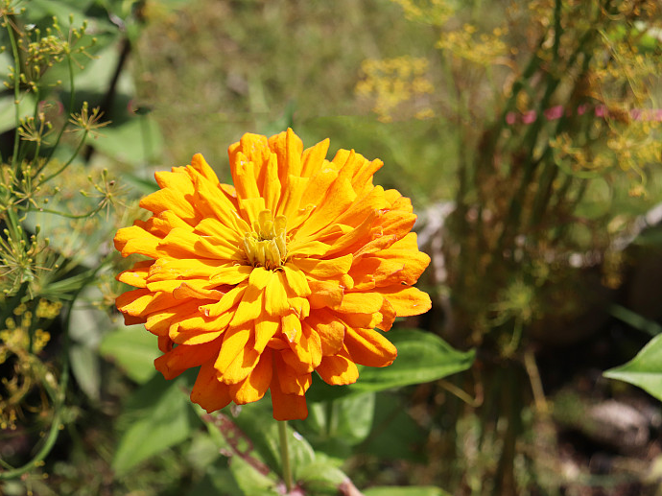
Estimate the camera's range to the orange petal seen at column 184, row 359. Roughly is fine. 24 cm
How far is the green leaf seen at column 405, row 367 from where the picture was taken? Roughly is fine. 30 cm
